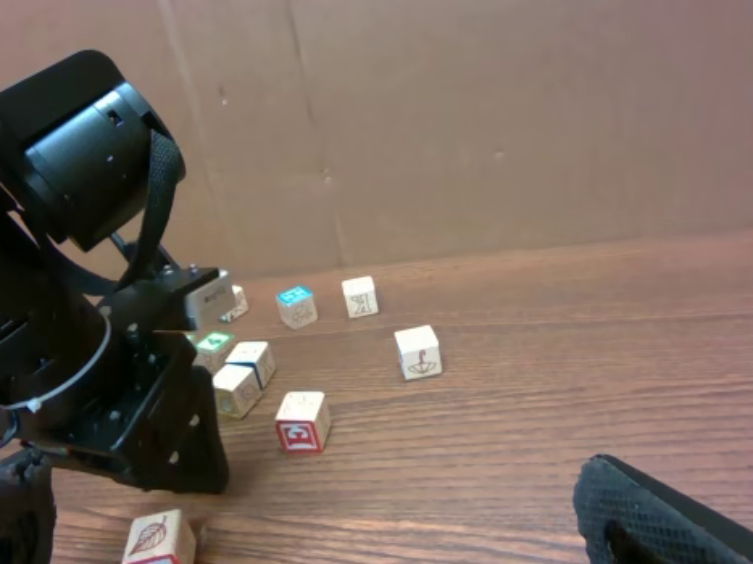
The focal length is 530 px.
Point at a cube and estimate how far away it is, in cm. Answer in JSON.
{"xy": [162, 540], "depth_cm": 28.8}
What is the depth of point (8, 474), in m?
0.082
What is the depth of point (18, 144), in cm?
19.5
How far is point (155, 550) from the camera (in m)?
0.281
